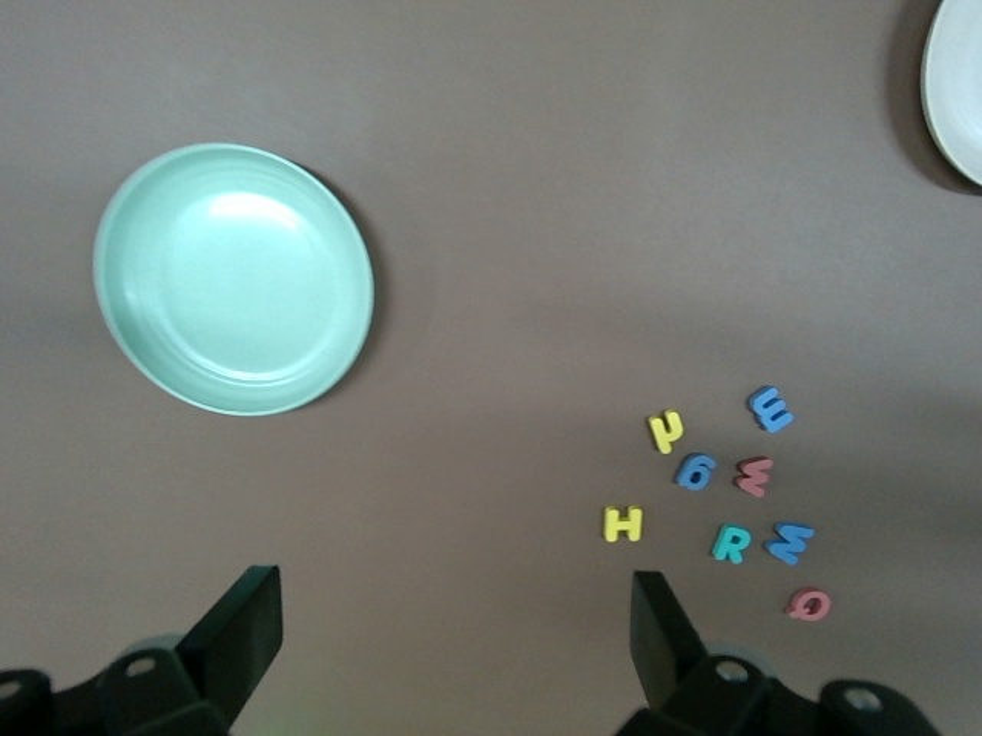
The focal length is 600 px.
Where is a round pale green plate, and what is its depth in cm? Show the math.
Position in the image: (233, 269)
Opposite edges: (131, 177), (335, 380)
Size in pixels = √((335 - 131)² + (380 - 177)²) = 288 px
Physical size ≈ 20.0 cm
Depth = focal length × physical size / size in pixels = 600 × 20.0 / 288 = 41.7 cm
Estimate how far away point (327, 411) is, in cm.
48.7
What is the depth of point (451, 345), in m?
0.478
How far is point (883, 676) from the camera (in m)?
0.581
